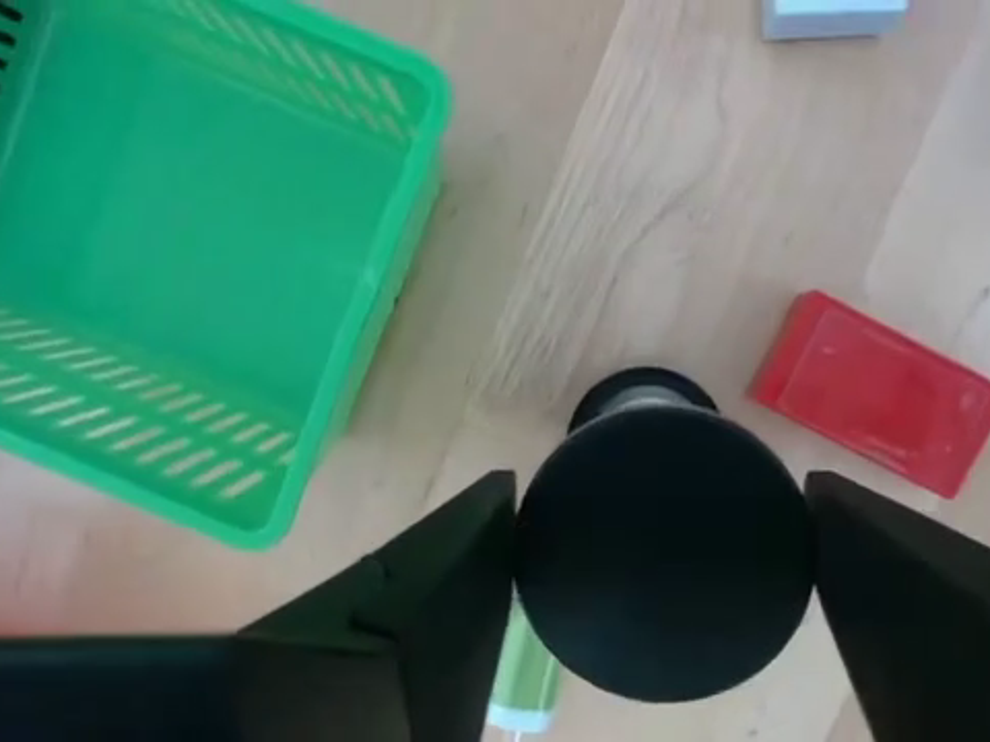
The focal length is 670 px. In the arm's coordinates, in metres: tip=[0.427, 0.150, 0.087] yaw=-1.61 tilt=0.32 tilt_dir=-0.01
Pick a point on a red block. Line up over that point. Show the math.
Red block: pixel (879, 392)
Going straight down, the gripper lands at: (659, 494)
Error right in the picture ≈ 0.065 m
Error up in the picture ≈ 0.013 m
Picture right, in the arm's axes = (cos(yaw), sin(yaw)) = (cos(-1.61), sin(-1.61)) = (-0.039, -0.999)
Picture up, in the arm's axes = (-sin(yaw), cos(yaw)) = (0.999, -0.039)
Move = error right × picture right + error up × picture up = 0.065 × (-0.039, -0.999) + 0.013 × (0.999, -0.039) = (0.010, -0.065) m
New position = tip + move = (0.427, 0.150) + (0.010, -0.065) = (0.437, 0.085) m
Distance to move = √(0.010² + (-0.065)²) = 0.066 m
Lined up already (within 0.02 m)? 0.066 ≥ 0.02, so no
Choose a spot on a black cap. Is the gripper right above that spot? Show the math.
Black cap: pixel (658, 557)
Going straight down, the gripper lands at: (659, 494)
Error right in the picture ≈ -0.001 m
Error up in the picture ≈ -0.006 m
Picture right, in the arm's axes = (cos(yaw), sin(yaw)) = (cos(-1.61), sin(-1.61)) = (-0.039, -0.999)
Picture up, in the arm's axes = (-sin(yaw), cos(yaw)) = (0.999, -0.039)
Move = error right × picture right + error up × picture up = -0.001 × (-0.039, -0.999) + (-0.006) × (0.999, -0.039) = (-0.006, 0.001) m
New position = tip + move = (0.427, 0.150) + (-0.006, 0.001) = (0.421, 0.151) m
Distance to move = √((-0.006)² + 0.001²) = 0.006 m
Lined up (within 0.02 m)? 0.006 < 0.02, so yes
